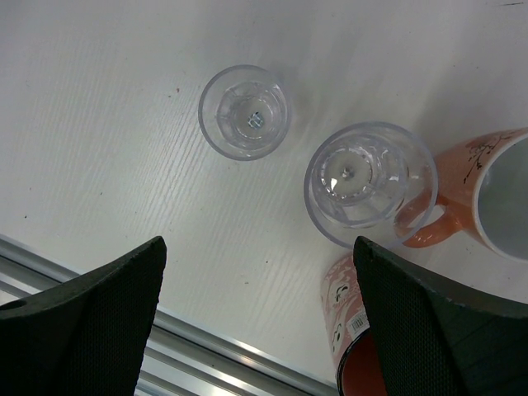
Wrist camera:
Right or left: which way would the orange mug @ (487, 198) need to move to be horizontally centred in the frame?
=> Left.
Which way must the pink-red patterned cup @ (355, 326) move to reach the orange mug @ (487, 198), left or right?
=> Right.
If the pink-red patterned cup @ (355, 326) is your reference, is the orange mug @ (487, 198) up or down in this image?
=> Up.
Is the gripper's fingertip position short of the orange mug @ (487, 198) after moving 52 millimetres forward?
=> Yes.
